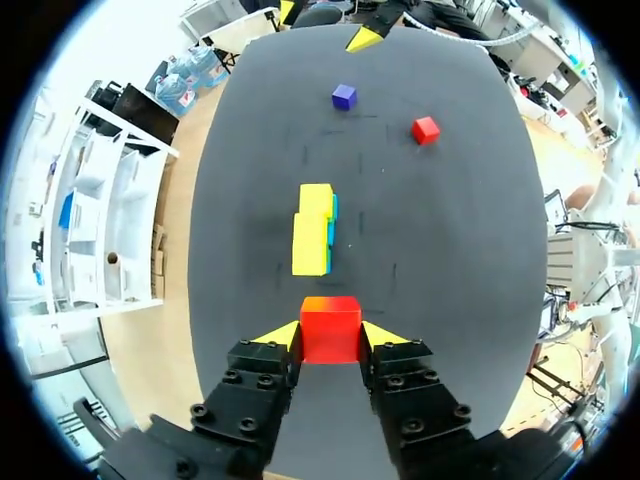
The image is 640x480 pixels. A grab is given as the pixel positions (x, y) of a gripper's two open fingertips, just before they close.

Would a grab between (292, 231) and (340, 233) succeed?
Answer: Yes

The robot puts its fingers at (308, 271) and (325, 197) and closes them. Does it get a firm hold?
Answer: No

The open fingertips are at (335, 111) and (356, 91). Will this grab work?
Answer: Yes

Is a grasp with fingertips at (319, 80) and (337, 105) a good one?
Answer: No

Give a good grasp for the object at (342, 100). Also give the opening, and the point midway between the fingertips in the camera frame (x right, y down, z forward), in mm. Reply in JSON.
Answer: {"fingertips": [[329, 96], [362, 104]], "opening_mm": 59, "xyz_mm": [28, -245, 297]}

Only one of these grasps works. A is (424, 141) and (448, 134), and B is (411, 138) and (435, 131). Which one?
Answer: B

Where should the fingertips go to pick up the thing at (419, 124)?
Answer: [[405, 141], [440, 127]]

